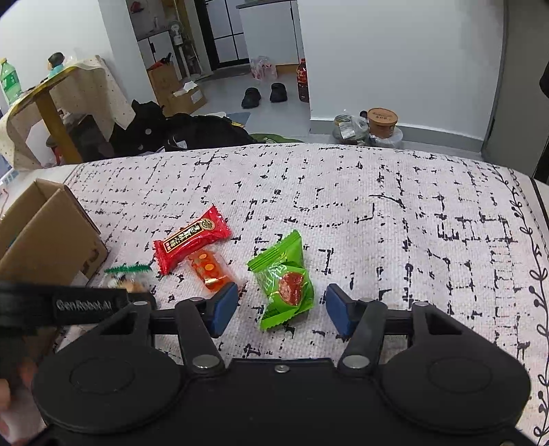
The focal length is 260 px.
The estimated depth of the lidded tub near <383, 120> from the camera is 37.9 in.
The orange pack near <209, 271> and the green packet near <285, 278> are 2.4 in apart.
From where the picture was taken, the red bar near <190, 240> is about 8.3 in away.
Point <165, 88> lies at a distance from the lidded tub near <383, 120> of about 62.0 in.
The z-distance from the camera to point <361, 282> is 6.6 in.
The direct distance between the red bar near <190, 240> and point <325, 70> works out to 43.6 in.
The camera depth at point <305, 331> is 6.1 in.
Point <305, 331> lies at a distance from point <286, 257> of about 2.0 in.
